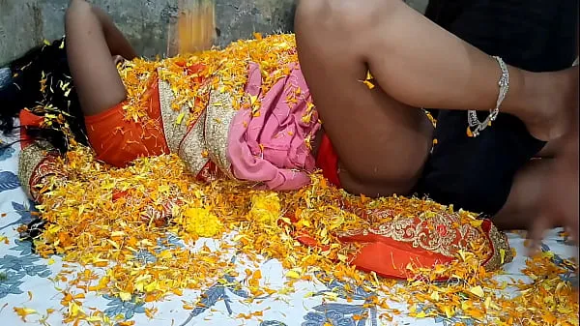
[request] camera to the bracelet at <492, 112> distance pls
[reply] 4.7 ft
